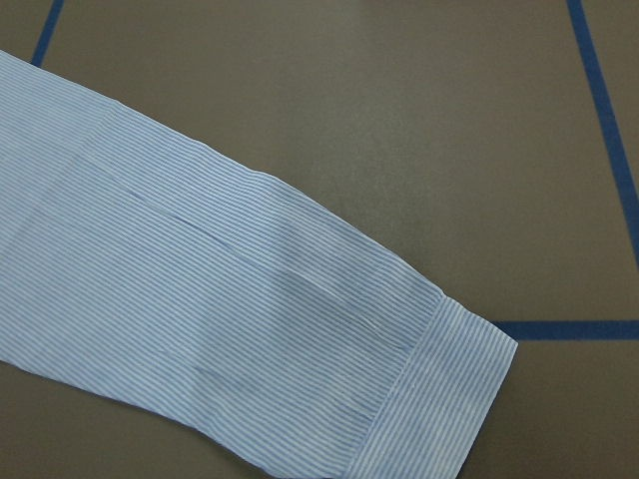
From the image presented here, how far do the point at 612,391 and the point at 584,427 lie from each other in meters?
0.02

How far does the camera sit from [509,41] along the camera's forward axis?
313 mm

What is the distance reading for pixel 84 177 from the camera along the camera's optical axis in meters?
0.30

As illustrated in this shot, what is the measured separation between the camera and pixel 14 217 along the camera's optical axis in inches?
11.58

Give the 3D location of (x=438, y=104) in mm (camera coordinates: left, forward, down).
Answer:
(-76, 298, -86)

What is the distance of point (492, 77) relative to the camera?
0.30m

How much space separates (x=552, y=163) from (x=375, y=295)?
0.13 m

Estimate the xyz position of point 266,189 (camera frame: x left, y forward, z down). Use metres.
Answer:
(0.034, 0.284, -0.030)

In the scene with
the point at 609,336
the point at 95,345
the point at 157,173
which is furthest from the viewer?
the point at 157,173

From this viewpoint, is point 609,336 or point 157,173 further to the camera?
point 157,173

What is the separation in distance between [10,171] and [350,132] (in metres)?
0.23

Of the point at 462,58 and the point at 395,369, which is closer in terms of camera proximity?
the point at 395,369

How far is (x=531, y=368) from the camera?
0.751 feet

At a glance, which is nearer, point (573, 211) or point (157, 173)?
point (573, 211)

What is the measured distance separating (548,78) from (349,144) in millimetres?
136

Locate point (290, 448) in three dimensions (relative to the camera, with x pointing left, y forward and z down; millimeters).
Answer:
(15, 223, 102)

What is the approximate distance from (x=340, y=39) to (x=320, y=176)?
0.11m

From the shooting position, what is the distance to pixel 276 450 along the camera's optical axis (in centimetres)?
22.3

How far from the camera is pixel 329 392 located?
23.2cm

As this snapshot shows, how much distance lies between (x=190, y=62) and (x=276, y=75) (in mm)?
66

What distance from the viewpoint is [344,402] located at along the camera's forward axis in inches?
9.05

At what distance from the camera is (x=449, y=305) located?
24.4 cm

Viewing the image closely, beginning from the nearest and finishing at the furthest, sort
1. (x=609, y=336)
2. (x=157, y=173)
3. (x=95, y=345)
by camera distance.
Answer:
(x=609, y=336) < (x=95, y=345) < (x=157, y=173)
